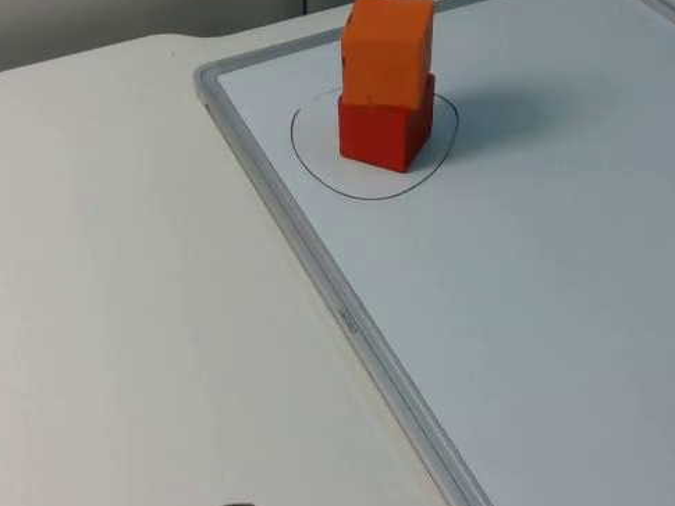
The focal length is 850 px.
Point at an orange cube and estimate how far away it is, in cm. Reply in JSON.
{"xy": [387, 36], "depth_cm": 52.3}
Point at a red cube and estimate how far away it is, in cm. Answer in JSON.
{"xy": [384, 136], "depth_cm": 57.4}
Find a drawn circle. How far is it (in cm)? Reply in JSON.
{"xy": [356, 180], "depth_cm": 59.2}
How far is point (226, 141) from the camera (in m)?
0.638
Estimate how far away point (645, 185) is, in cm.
57.2
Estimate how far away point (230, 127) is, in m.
0.643
